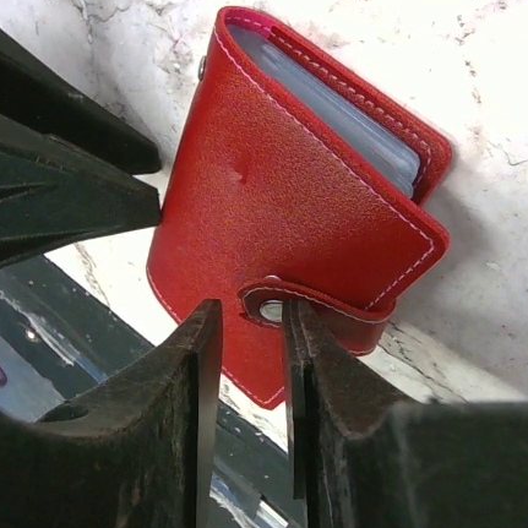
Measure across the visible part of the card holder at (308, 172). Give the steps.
Physical size ≈ 7.6 cm
Edges: (179, 148), (395, 301)
Size in pixels = √((395 - 179)² + (301 - 148)²) = 265 px
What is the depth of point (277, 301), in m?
0.153
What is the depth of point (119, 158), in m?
0.187
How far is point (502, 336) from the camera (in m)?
0.135
